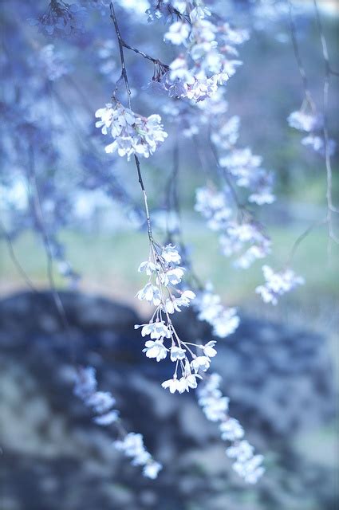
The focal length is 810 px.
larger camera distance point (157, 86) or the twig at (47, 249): twig at (47, 249)
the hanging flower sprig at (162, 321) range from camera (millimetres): 800
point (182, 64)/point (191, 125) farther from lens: point (191, 125)
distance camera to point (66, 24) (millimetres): 827
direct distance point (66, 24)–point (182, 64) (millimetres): 167
